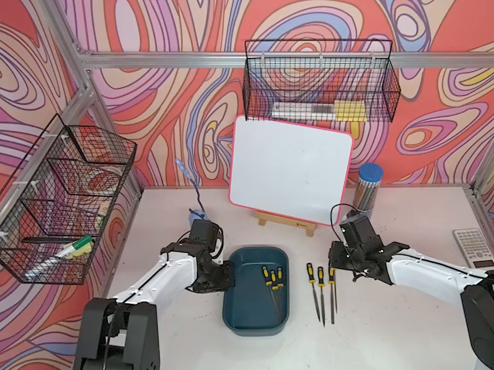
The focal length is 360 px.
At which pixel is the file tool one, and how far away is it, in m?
(312, 280), 0.990 m
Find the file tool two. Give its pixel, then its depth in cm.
(321, 274), 99.8 cm
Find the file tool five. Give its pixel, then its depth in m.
(279, 270), 1.001 m
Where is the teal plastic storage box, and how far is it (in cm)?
(251, 307), 92.2 cm
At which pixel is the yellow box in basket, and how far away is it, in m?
(344, 113), 0.844 m
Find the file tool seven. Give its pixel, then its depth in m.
(273, 276), 0.986 m
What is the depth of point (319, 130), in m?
0.96
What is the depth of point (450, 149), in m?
1.16
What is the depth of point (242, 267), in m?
1.01
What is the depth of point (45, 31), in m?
0.81
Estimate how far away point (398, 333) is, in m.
0.89
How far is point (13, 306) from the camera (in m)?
0.72
